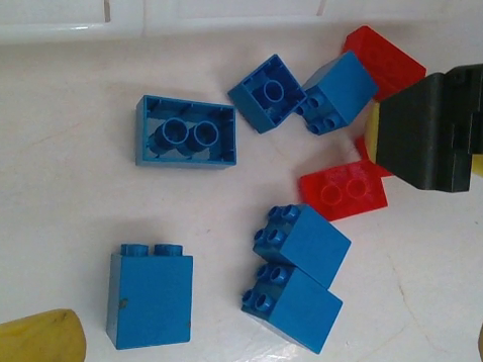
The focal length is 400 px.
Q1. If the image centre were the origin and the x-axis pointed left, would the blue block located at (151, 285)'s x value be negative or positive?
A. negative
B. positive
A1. B

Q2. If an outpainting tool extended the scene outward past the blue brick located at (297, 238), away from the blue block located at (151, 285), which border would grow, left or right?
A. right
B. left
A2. A

